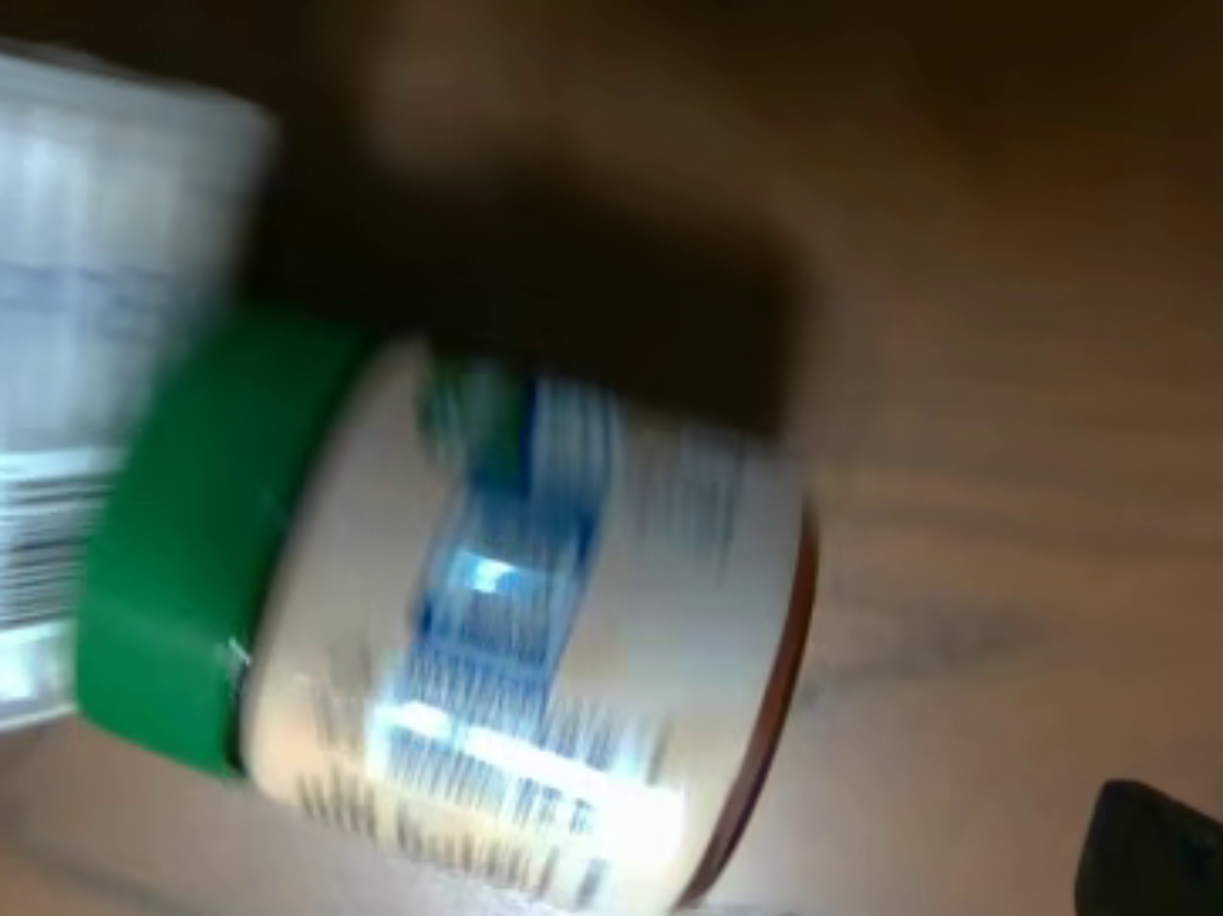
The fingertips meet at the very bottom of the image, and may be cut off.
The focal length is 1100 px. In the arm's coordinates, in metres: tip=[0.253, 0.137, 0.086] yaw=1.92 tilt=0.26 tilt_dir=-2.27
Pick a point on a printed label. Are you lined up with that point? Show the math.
Printed label: pixel (530, 601)
Spot straight below the gripper: (539, 758)
Error right in the image ~ -0.002 m
Error up in the image ~ 0.018 m
Image right, in the arm's axes = (cos(yaw), sin(yaw)) = (cos(1.92), sin(1.92)) = (-0.342, 0.940)
Image up, in the arm's axes = (-sin(yaw), cos(yaw)) = (-0.940, -0.342)
Move = error right * image right + error up * image up = -0.002 * (-0.342, 0.940) + 0.018 * (-0.940, -0.342) = (-0.016, -0.008) m
New position = tip + move = (0.253, 0.137) + (-0.016, -0.008) = (0.237, 0.129) m
Distance to move = sqrt((-0.016)**2 + (-0.008)**2) = 0.018 m
Lined up (within 0.02 m)? 0.018 < 0.02, so yes
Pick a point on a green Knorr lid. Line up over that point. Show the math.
Green Knorr lid: pixel (244, 409)
Spot straight below the gripper: (539, 758)
Error right in the image ~ -0.037 m
Error up in the image ~ 0.036 m
Image right, in the arm's axes = (cos(yaw), sin(yaw)) = (cos(1.92), sin(1.92)) = (-0.342, 0.940)
Image up, in the arm's axes = (-sin(yaw), cos(yaw)) = (-0.940, -0.342)
Move = error right * image right + error up * image up = -0.037 * (-0.342, 0.940) + 0.036 * (-0.940, -0.342) = (-0.021, -0.047) m
New position = tip + move = (0.253, 0.137) + (-0.021, -0.047) = (0.232, 0.090) m
Distance to move = sqrt((-0.021)**2 + (-0.047)**2) = 0.051 m
Lined up before moving (within 0.02 m)? 0.051 >= 0.02, so no
